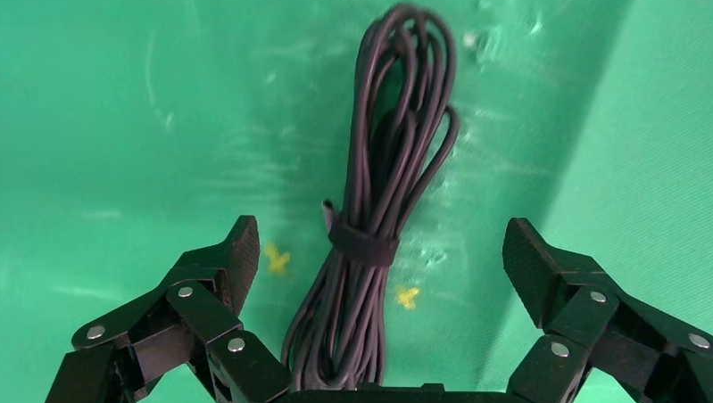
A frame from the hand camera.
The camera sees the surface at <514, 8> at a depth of 0.16m.
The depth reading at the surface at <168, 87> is 0.17m.
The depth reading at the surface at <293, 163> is 0.18m.
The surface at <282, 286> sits 0.19m from the camera.
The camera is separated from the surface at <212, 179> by 0.18m.
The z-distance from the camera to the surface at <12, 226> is 0.19m.
